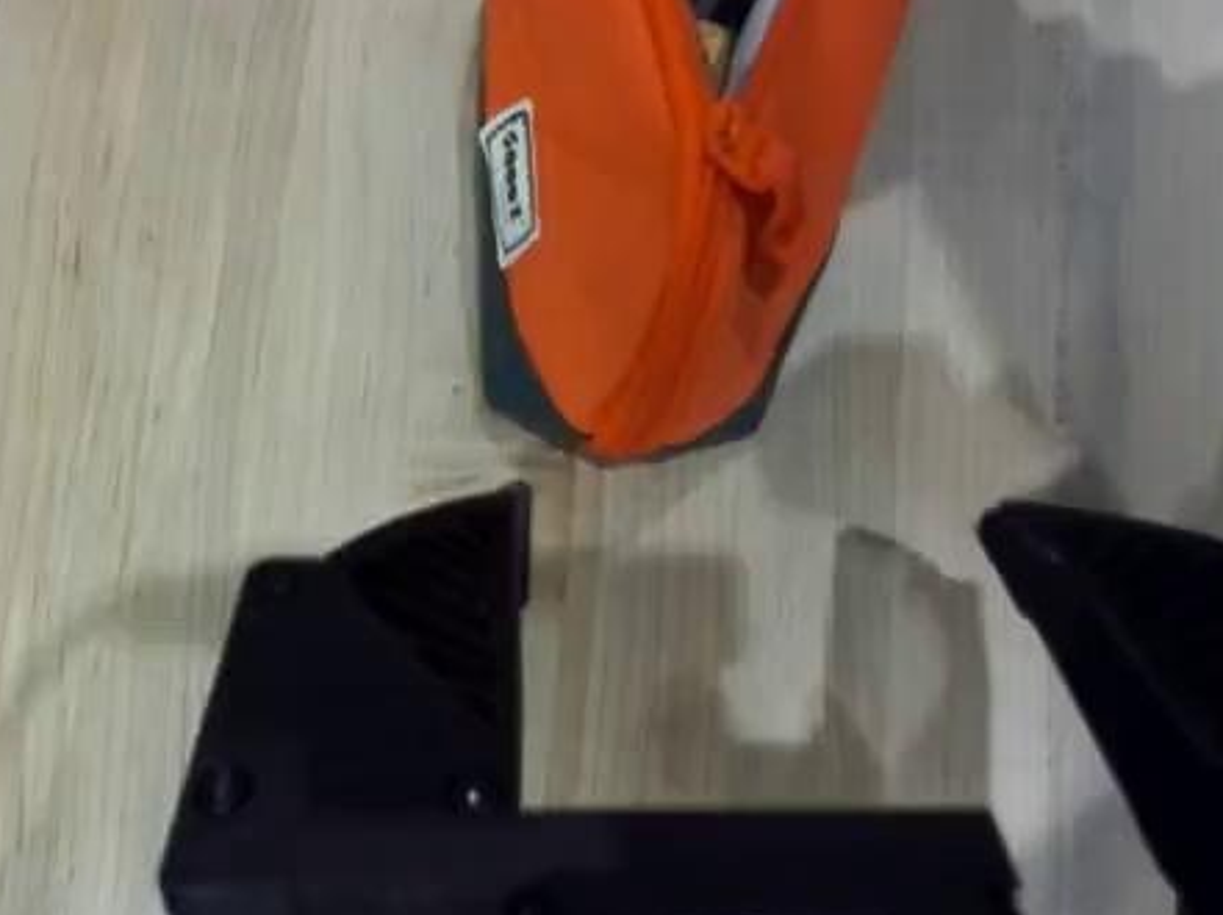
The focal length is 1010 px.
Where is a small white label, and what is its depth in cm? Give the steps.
Pixel: (506, 134)
Edges: (505, 113), (515, 260)
Apparent span = √((515 - 505)² + (260 - 113)²) = 147 px
Physical span ≈ 3.7 cm
Depth = focal length × physical span / apparent span = 1010 × 3.7 / 147 = 25.4 cm
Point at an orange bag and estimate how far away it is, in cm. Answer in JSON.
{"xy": [666, 189], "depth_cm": 20.8}
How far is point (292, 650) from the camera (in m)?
0.132
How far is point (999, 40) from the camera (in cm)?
31.5
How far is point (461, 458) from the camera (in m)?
0.284
